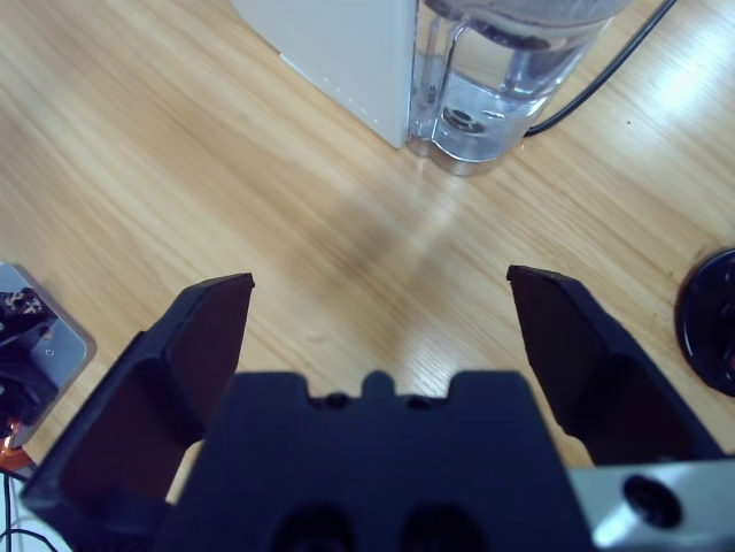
How far is the surface at (245, 177) from where the picture was taken? [cm]
Answer:
about 26.9 cm
The surface at (470, 21) is how far from the surface at (432, 299)? [cm]
Answer:
about 16.7 cm
Find the depth of the surface at (453, 17). [cm]
Answer:
about 13.3 cm
Answer this for the image: the surface at (470, 21) closer to the camera than the surface at (292, 131)? Reply YES or NO.
Answer:
YES
The surface at (432, 299) is how far from the camera? [cm]
Answer:
about 25.6 cm
Give the 3D distance separating the surface at (394, 21) and the surface at (472, 156). [cm]
Answer:
about 10.6 cm
How far is the surface at (472, 156) from me, looking through this camera? [cm]
Answer:
about 23.2 cm
what's the real distance the surface at (292, 131) to the surface at (245, 177)
[cm]
Answer:
about 5.2 cm
